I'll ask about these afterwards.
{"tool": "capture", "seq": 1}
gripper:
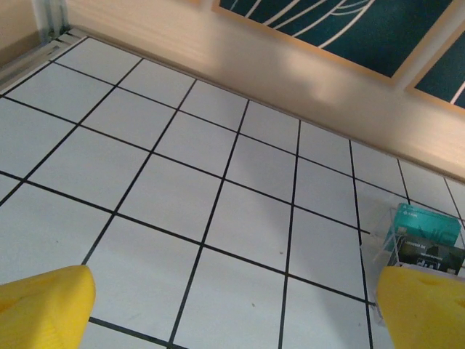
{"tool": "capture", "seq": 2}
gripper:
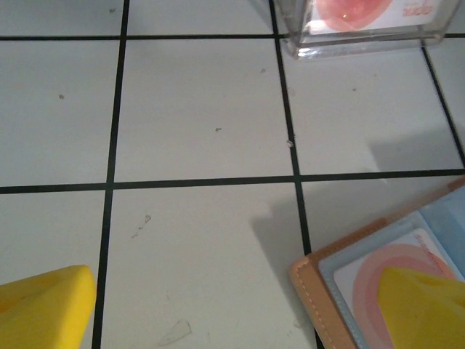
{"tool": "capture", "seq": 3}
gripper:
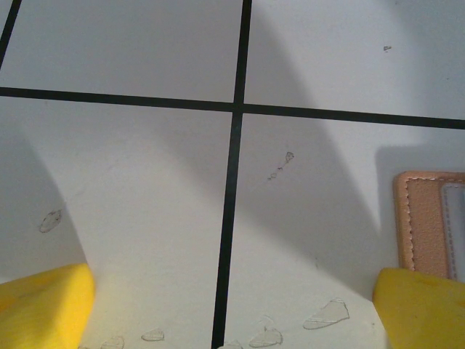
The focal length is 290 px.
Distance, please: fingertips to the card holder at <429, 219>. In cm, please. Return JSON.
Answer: {"answer_cm": 6.8}
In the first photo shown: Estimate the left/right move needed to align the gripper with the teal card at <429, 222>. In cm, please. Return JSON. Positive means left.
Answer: {"left_cm": -23.5}
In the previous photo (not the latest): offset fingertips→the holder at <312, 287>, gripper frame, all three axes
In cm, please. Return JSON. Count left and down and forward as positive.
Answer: {"left_cm": -3.6, "down_cm": 3.1, "forward_cm": 2.6}
